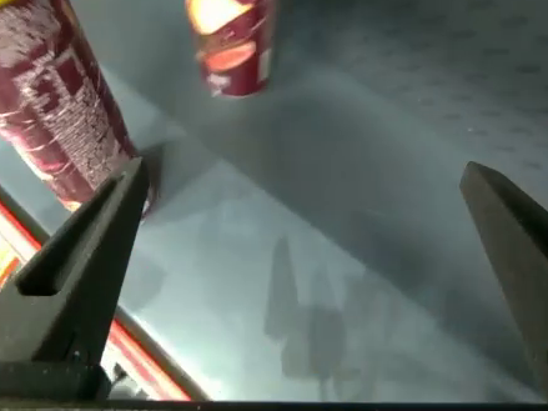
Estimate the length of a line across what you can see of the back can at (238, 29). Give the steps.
True span ≈ 6.8 cm
Edges: (192, 29), (274, 29)
Apparent span = 274 - 192 = 82 px
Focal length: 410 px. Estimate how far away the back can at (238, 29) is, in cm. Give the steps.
Depth = focal length · true span / apparent span = 410 · 6.8 / 82 = 34.0 cm
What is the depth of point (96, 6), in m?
0.447
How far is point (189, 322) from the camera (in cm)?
29.4
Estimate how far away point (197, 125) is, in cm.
38.2
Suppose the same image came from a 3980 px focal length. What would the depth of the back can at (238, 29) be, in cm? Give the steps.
Depth = focal length · true span / apparent span = 3980 · 6.8 / 82 = 330.0 cm
